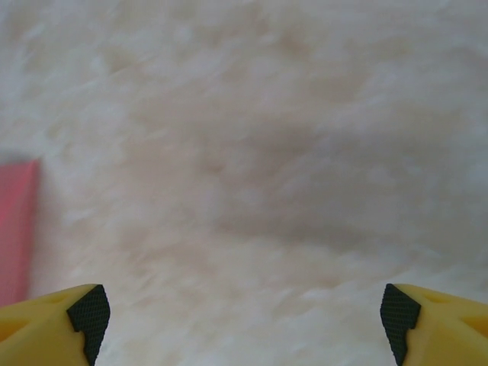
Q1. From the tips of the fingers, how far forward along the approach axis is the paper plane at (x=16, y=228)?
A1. Roughly 13.5 cm.

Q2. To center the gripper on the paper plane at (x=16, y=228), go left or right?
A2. Easy: left.

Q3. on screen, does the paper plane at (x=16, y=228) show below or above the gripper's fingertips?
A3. In the camera image, the paper plane at (x=16, y=228) is above the gripper's fingertips.

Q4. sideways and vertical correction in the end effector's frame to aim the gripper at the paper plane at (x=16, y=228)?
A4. The gripper should go 18.6 cm to the left and 6.4 cm down.

